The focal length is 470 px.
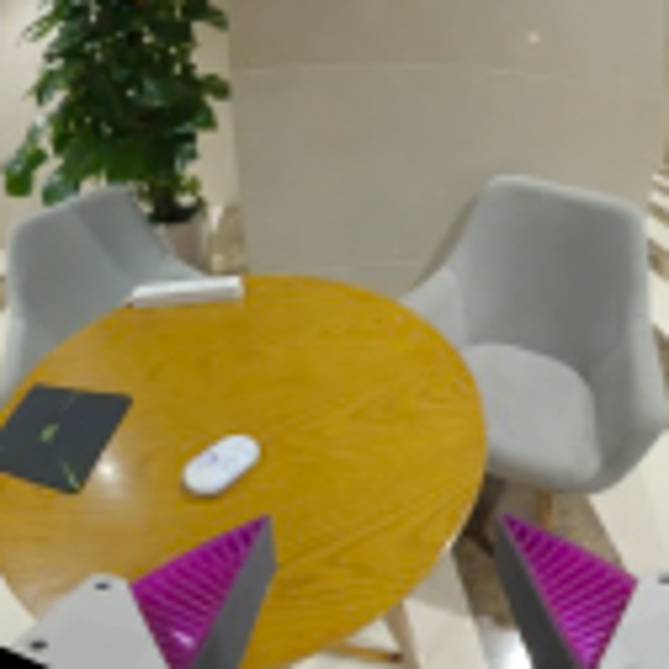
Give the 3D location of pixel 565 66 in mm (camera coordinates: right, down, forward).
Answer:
(694, -857, 1147)

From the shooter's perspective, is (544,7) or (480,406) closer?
(480,406)

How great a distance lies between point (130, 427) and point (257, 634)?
0.369 meters

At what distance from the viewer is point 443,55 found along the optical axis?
1.125m

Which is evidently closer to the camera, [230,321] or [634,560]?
[230,321]

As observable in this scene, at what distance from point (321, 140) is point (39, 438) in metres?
1.037

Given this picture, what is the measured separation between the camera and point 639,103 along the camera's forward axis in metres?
1.210

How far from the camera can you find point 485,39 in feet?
3.608

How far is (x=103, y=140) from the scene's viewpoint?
1.543m

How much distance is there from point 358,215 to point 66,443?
105.2 centimetres

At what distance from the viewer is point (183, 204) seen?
2271mm

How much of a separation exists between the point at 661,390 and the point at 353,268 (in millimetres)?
977

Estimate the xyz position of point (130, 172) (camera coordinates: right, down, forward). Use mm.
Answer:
(-815, -631, 1620)

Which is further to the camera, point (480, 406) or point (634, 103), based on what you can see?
point (634, 103)

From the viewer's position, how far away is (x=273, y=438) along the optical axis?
0.608 metres

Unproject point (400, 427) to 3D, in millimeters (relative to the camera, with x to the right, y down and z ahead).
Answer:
(88, 125, 612)

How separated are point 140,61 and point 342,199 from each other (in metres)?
1.008

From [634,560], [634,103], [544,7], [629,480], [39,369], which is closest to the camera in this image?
[39,369]

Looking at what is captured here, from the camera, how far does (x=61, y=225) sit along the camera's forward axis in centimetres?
131.2

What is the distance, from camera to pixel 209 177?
3835mm

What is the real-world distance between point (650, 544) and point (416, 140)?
4.938 feet

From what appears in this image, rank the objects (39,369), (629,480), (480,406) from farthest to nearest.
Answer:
(629,480)
(39,369)
(480,406)

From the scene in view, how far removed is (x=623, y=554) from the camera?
115.5 cm
